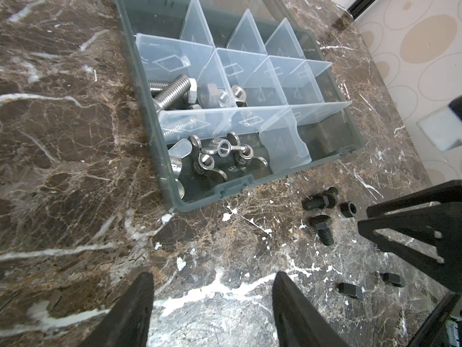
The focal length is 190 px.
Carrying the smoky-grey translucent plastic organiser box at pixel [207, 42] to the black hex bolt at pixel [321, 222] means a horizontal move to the right in the frame.
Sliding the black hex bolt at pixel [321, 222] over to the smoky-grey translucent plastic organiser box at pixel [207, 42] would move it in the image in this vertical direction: up.
